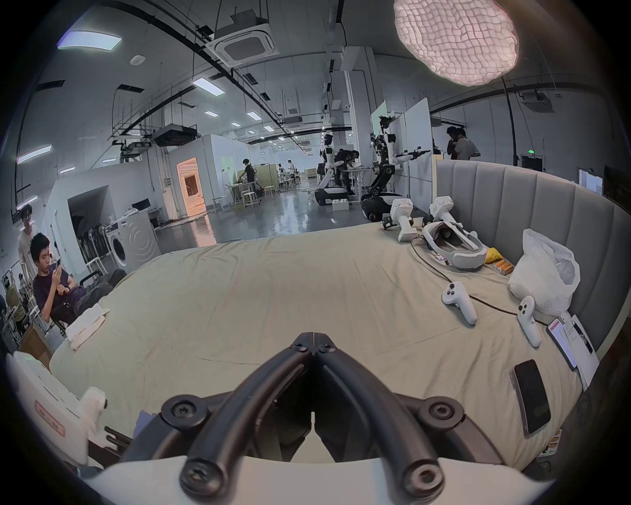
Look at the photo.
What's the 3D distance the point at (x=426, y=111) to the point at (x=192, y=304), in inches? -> 120.5
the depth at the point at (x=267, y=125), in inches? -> 238.6
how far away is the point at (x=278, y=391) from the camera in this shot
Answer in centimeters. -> 6.1
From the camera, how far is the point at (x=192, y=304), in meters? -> 0.512
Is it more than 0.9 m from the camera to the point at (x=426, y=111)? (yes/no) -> Yes.
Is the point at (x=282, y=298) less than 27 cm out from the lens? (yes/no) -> No.
